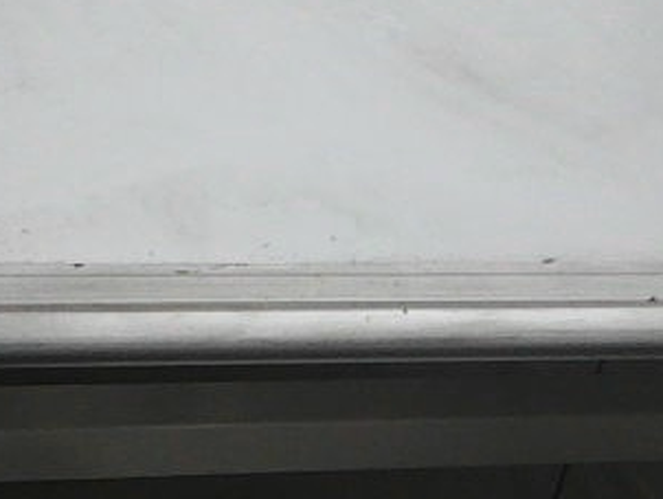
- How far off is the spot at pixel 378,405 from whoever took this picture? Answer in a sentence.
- The spot at pixel 378,405 is at a depth of 26 cm.
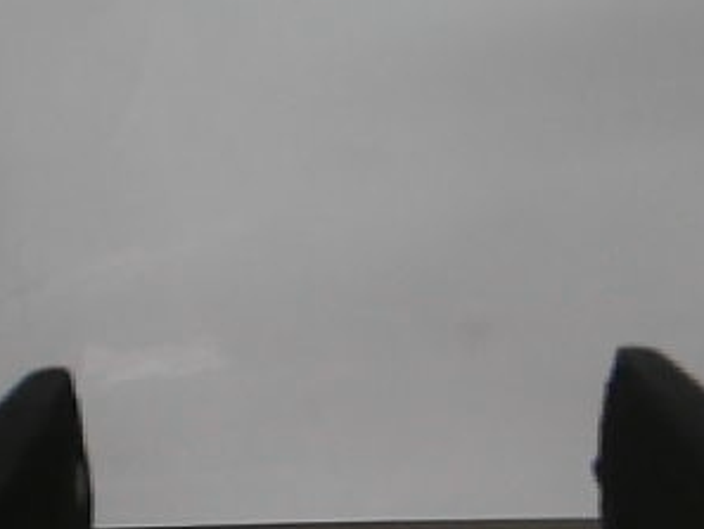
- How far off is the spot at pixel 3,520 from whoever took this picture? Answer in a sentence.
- The spot at pixel 3,520 is at a depth of 9 cm.
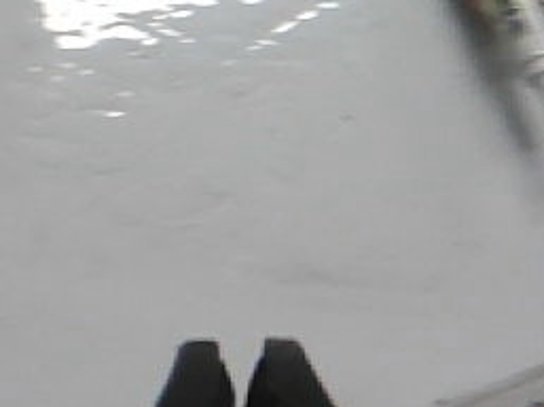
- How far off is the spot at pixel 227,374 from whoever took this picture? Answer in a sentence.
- The spot at pixel 227,374 is at a depth of 11 cm.
